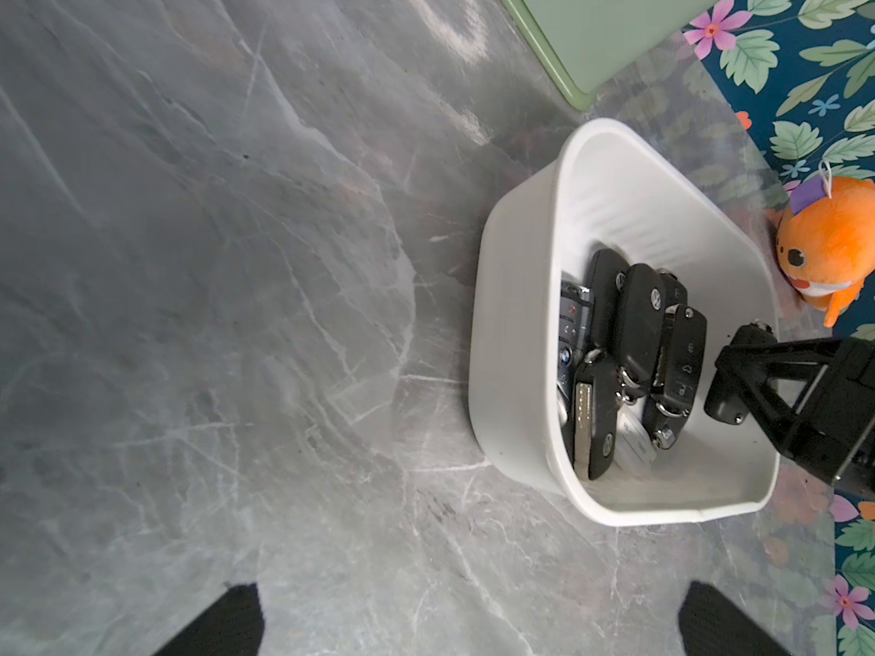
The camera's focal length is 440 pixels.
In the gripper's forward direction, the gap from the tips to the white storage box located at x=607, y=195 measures 7 inches.
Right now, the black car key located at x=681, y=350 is 9 inches from the gripper tips.
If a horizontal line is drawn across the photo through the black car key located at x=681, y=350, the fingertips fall below it.
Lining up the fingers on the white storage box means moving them 3 inches right and 2 inches up.
